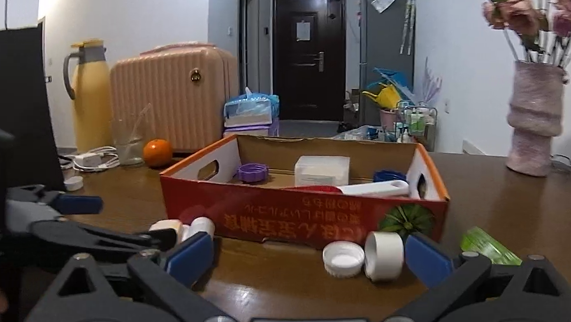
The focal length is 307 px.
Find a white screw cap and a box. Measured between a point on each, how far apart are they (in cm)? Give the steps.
White screw cap: at (342, 259), depth ≈ 28.8 cm
Box: at (300, 215), depth ≈ 31.5 cm
Offset in the image plane ≈ 5.6 cm
Depth offset = 31.5 - 28.8 = 2.7 cm
Distance = √(offset in the image plane² + depth offset²) = √(5.6² + 2.7²) = 6.2 cm
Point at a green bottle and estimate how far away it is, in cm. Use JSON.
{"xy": [490, 246], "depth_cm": 26.4}
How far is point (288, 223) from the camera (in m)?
0.322
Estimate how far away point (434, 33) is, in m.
2.085
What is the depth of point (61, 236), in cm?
13.6
